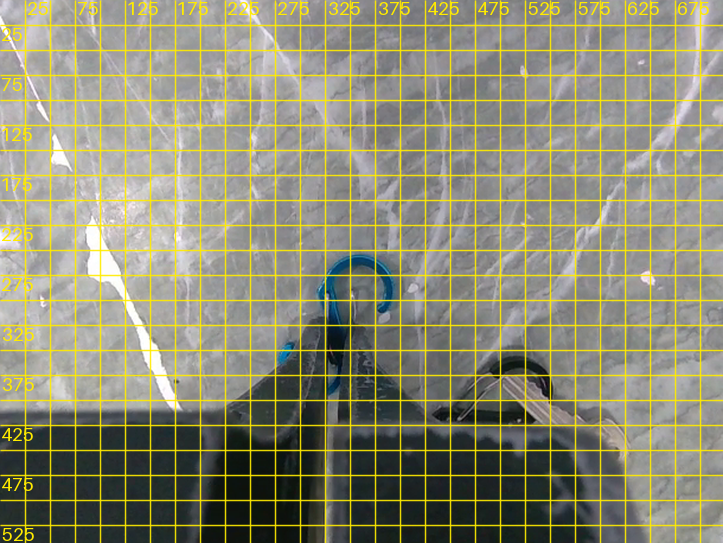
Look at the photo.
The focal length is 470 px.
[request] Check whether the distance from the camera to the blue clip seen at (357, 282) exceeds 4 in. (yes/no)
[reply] Yes
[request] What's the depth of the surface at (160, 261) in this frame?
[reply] About 6.1 in
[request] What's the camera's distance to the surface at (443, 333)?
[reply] About 6.0 in
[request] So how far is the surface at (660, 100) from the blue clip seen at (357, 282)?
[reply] About 4.3 in
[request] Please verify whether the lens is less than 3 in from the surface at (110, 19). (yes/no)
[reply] No
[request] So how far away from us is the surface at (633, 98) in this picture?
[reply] About 5.5 in
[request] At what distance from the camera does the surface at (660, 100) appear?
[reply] About 5.5 in
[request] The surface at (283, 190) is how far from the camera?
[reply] About 5.9 in
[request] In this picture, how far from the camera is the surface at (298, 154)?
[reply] About 5.8 in
